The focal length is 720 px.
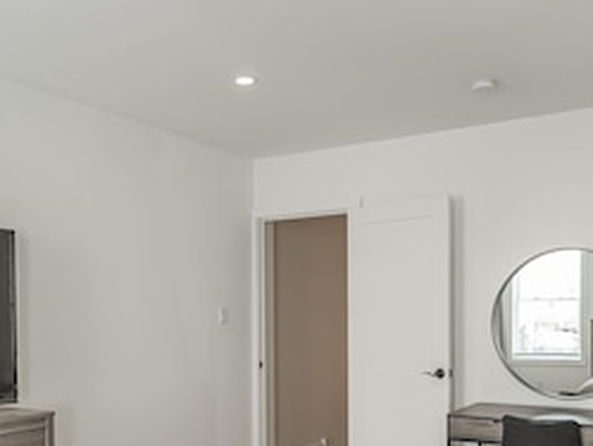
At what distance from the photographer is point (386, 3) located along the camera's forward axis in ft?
9.73

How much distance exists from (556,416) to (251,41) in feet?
8.32

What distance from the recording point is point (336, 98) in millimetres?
4140

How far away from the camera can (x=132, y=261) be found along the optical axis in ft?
14.5

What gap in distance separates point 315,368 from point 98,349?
8.52 feet

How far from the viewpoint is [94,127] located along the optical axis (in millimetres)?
4282

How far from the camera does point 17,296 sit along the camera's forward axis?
12.1ft

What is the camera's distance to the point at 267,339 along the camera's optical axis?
5.41m

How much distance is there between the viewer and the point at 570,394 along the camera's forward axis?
413cm

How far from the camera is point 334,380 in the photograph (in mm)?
6569

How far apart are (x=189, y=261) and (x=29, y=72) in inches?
63.6

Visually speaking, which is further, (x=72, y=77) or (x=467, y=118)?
(x=467, y=118)

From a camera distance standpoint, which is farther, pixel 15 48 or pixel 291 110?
pixel 291 110

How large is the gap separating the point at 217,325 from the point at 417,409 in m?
1.53

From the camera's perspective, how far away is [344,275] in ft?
22.6

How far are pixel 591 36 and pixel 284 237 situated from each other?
3229 millimetres

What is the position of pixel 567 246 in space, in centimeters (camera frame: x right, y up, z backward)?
(164, -16, -428)

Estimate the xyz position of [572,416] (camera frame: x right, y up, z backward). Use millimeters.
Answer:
(1567, -1095, -3882)

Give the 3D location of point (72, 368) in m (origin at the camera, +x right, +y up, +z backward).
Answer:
(-1.24, -0.82, -3.94)

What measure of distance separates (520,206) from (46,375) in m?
2.96
